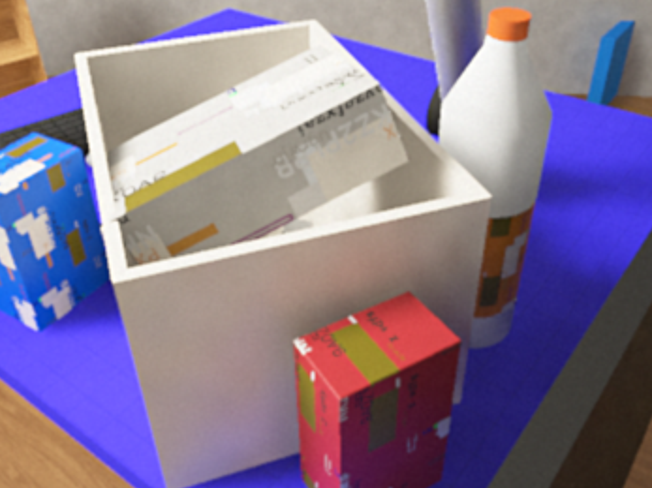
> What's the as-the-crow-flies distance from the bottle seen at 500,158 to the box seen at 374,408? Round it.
22cm
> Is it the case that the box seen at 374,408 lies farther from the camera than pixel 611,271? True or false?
False
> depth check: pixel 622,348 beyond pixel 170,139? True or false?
False
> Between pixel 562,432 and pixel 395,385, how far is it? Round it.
15cm
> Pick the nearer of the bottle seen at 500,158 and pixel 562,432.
Pixel 562,432
